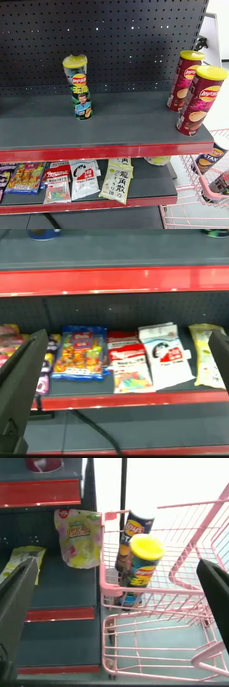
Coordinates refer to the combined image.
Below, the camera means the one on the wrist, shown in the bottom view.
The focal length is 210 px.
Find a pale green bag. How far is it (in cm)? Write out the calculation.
Pixel: (79, 538)
Edge pixels: (77, 509), (77, 568)
Span in pixels = 568 - 509 = 59 px
Physical span ≈ 20.2 cm
Depth = focal length × physical span / span in pixels = 210 × 20.2 / 59 = 71.9 cm
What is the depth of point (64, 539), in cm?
73.0
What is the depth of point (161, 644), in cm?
112.3
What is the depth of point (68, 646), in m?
0.97
